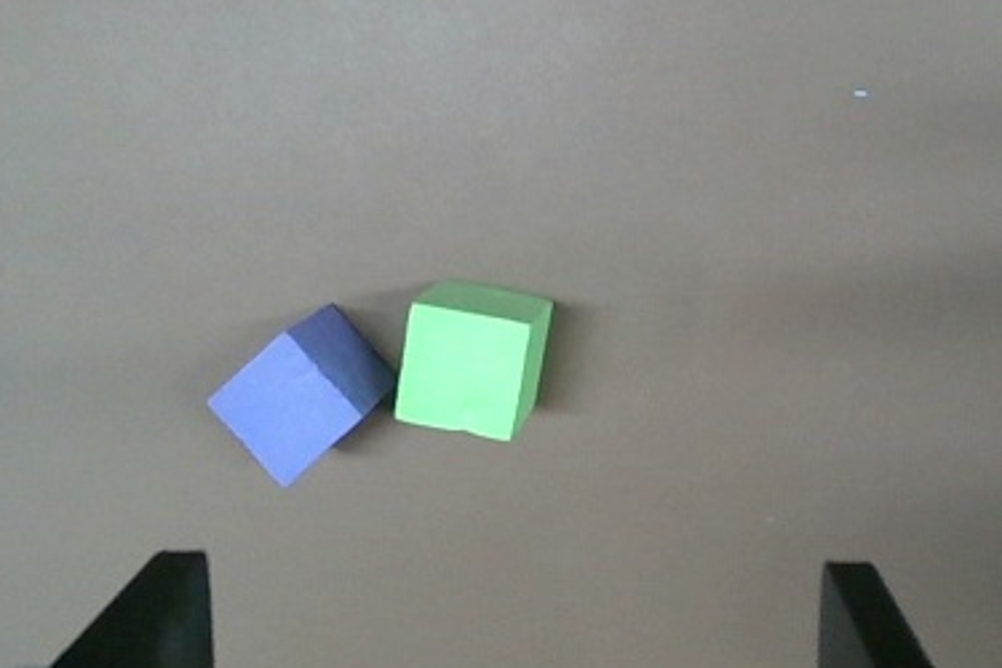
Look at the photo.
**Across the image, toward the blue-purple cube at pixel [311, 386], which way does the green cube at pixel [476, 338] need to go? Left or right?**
left

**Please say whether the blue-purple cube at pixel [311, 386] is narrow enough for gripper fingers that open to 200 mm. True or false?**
True

